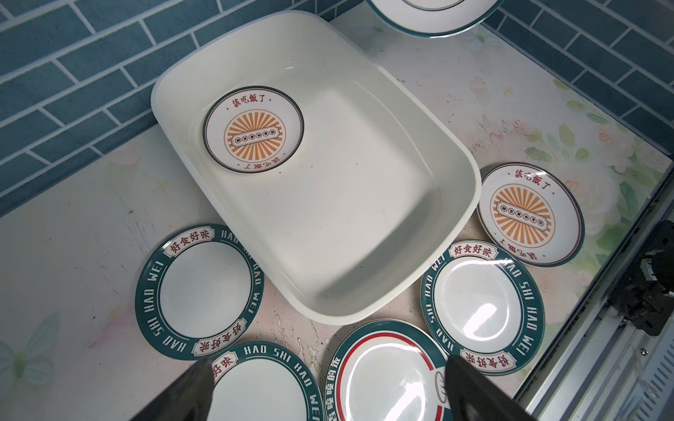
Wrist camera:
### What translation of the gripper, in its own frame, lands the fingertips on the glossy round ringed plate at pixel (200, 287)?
Left: 18.9 cm, down: 14.4 cm, forward: 22.4 cm

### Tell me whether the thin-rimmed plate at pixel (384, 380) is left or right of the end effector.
Right

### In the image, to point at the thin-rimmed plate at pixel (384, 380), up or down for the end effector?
Down

